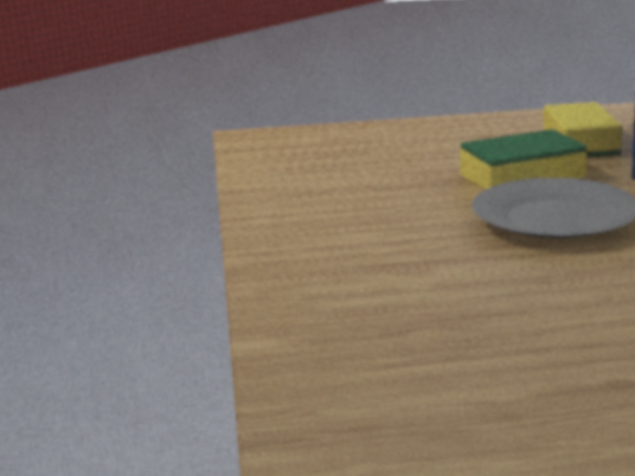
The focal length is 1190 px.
**how far away is pixel (525, 284) from the camera in this shot
Report lengths in inches.**
34.8

**What's the depth to pixel (500, 172) in inches?**
42.1

**Determine whether pixel (26, 338) is positioned at a distance of less than 40 inches from the camera. (yes/no)**
no

**So how far away from us is pixel (611, 189) in this picture in inches?**
40.7

**depth of pixel (627, 113)
Report lengths in inches.**
51.5

**How far does the camera sit from pixel (615, 132) in inches?**
45.5

**please estimate depth for pixel (19, 243)
Report lengths in inches.**
108.6

**Between pixel (611, 189) and pixel (525, 284), how far is it in inches?**
7.8

